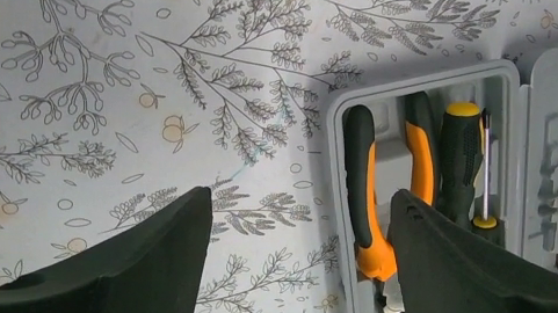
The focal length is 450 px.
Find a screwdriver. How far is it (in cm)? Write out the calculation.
Pixel: (461, 147)
Opposite edges: (441, 166), (479, 166)
Size in the image = 479 − 441 = 38 px
Actual size ≈ 2.1 cm
Depth = focal length × actual size / size in the image = 450 × 2.1 / 38 = 24.9 cm
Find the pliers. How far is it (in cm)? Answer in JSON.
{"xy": [375, 254], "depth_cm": 25.6}
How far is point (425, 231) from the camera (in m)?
0.108
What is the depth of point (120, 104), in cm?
21.2
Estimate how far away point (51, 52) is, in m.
0.196
